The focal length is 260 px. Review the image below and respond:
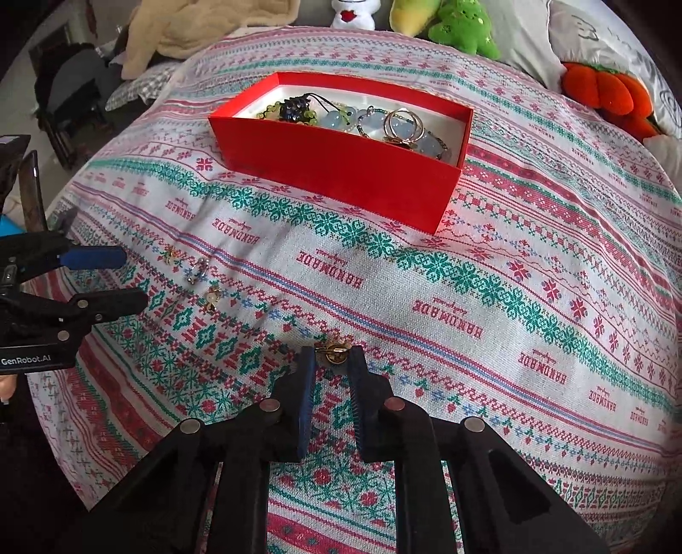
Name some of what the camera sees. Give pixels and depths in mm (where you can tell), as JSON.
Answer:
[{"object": "orange plush", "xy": [605, 91]}, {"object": "gold earring", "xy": [212, 296], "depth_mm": 146}, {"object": "cream blanket", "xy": [191, 25]}, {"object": "cloth", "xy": [511, 298], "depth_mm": 124}, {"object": "red box", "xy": [342, 170], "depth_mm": 151}, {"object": "silver beaded ring", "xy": [198, 270]}]

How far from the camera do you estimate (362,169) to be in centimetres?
14.3

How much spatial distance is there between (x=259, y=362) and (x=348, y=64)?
415 millimetres

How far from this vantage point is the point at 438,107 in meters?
0.15

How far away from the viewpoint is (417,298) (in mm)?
136

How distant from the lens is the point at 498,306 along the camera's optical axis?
0.409ft

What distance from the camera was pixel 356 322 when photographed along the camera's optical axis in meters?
0.14

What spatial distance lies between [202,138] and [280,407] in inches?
10.02

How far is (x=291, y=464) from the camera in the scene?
0.09m

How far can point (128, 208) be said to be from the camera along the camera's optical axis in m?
0.19

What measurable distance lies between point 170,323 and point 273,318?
66 millimetres

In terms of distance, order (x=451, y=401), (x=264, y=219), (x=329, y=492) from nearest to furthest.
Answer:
(x=329, y=492) < (x=451, y=401) < (x=264, y=219)

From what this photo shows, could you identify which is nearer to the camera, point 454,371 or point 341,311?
point 454,371

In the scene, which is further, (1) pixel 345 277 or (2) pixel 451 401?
(1) pixel 345 277

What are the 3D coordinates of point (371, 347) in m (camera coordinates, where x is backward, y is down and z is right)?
(-0.129, 0.030, 0.019)

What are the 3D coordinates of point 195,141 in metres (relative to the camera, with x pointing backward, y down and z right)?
(-0.205, -0.145, -0.138)

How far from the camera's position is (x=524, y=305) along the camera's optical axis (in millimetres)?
123

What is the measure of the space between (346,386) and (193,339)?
0.288 ft
